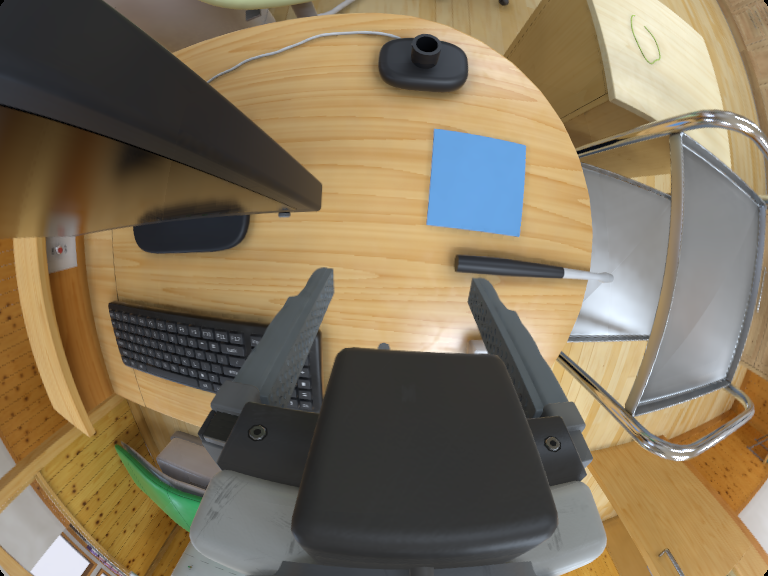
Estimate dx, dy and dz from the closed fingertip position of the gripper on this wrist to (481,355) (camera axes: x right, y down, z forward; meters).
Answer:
(0.007, 0.014, -0.119)

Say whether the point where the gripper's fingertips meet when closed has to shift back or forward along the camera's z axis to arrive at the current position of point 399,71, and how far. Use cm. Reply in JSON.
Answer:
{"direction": "forward", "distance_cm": 9.7}

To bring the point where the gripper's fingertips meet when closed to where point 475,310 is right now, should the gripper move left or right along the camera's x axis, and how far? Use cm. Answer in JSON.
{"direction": "right", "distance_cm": 3.9}

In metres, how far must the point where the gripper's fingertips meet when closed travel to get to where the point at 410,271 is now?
0.18

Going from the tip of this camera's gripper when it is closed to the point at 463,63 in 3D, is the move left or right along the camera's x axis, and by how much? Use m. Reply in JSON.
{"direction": "right", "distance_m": 0.083}

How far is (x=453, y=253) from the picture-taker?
1.113 ft

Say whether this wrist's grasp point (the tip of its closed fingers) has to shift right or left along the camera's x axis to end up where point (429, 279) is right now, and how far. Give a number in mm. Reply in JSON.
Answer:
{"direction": "right", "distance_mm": 45}

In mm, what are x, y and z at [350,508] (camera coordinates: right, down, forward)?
(-4, 23, 24)

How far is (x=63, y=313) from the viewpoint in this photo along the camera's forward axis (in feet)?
1.01

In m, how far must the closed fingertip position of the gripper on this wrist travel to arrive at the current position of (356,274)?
0.19

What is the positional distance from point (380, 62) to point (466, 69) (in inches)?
4.02

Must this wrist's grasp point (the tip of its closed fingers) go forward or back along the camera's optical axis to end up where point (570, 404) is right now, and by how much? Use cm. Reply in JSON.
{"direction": "back", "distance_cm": 9.6}

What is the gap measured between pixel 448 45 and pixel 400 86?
8.4cm

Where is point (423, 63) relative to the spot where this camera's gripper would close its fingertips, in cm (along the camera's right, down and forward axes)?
(3.3, -25.0, 8.2)

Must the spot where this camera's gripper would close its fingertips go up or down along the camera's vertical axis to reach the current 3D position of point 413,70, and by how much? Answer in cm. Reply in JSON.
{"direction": "up", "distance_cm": 24.9}

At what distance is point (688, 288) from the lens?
23.8 cm

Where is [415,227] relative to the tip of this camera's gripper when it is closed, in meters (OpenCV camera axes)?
(0.027, -0.070, 0.166)

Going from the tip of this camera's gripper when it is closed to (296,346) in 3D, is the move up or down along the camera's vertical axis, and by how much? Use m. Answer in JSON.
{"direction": "down", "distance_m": 0.023}

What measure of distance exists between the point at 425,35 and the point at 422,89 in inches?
2.75

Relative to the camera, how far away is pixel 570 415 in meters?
0.07
